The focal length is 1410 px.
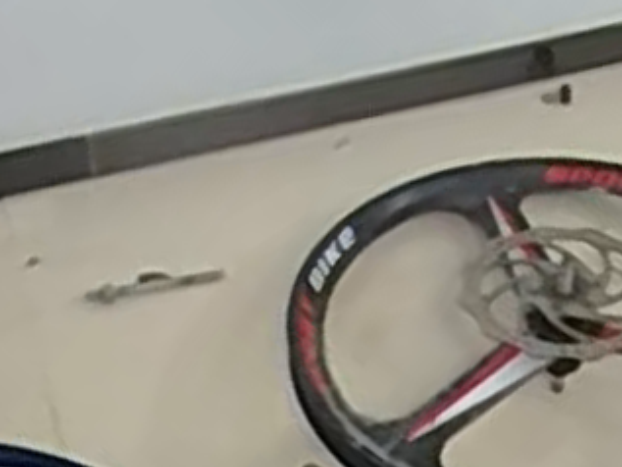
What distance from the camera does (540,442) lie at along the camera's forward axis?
46.87 inches

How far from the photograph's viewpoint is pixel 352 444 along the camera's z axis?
974 millimetres

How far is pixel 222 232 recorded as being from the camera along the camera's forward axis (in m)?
1.17

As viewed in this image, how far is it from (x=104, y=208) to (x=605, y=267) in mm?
413

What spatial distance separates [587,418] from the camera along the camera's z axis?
1.17 metres

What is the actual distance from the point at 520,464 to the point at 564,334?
22.6cm

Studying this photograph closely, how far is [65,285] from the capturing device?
3.800 feet

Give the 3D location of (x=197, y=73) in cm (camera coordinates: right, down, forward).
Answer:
(-9.4, -13.3, 119.0)

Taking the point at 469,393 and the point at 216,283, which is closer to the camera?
the point at 469,393

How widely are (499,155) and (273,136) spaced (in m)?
0.20

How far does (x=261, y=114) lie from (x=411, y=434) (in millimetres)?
354

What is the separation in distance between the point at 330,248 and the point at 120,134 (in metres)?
0.21

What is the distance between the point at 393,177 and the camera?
122.0 cm

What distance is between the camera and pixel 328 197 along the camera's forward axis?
1200 millimetres

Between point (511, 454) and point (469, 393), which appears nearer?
point (469, 393)

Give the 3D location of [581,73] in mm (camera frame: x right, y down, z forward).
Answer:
(251, -149, 1306)

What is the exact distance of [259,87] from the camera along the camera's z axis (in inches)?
48.31

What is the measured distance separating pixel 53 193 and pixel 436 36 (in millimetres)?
370

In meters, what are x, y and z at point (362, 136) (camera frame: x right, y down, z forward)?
(0.044, -0.084, 1.228)

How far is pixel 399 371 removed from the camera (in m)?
1.13

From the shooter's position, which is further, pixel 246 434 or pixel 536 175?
pixel 536 175
